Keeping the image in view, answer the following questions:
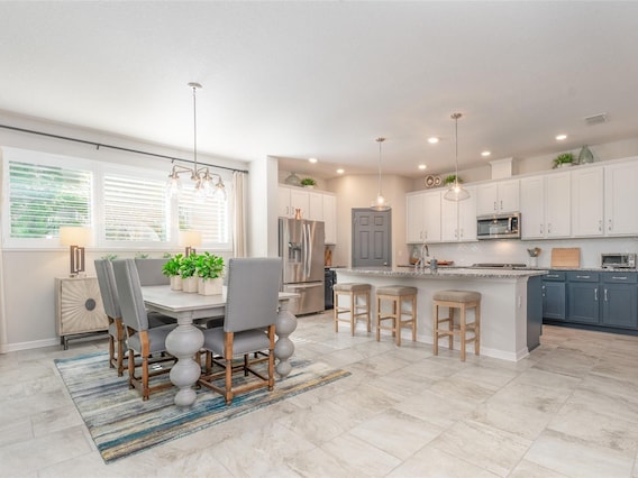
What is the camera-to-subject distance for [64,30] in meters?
2.58

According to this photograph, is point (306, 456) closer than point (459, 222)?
Yes

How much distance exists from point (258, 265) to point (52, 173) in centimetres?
348

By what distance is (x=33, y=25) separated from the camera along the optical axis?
8.24ft

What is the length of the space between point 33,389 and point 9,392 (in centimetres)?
16

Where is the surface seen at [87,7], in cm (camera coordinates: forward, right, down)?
(233, -148, -148)

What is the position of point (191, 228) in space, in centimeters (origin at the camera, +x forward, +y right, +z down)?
(576, -200, -17)

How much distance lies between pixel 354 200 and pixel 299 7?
539 centimetres

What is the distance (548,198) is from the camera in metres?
5.78

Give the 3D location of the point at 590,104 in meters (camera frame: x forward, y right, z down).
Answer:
(4.01, 2.92, -1.44)

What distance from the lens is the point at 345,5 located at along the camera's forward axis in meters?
2.34

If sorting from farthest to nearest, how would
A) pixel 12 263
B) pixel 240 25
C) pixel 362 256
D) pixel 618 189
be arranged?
pixel 362 256
pixel 618 189
pixel 12 263
pixel 240 25

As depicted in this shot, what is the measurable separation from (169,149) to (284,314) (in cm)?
370

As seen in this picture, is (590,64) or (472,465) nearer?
(472,465)

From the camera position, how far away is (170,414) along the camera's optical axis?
2.53 meters

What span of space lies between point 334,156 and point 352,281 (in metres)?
2.13

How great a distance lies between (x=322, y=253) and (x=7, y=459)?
206 inches

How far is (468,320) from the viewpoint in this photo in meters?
4.21

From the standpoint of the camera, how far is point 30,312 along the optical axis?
169 inches

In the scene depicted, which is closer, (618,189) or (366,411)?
(366,411)

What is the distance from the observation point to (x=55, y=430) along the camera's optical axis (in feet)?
7.61

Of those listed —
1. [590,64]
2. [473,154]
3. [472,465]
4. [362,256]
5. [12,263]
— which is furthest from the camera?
[362,256]

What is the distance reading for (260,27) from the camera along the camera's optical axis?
257 cm
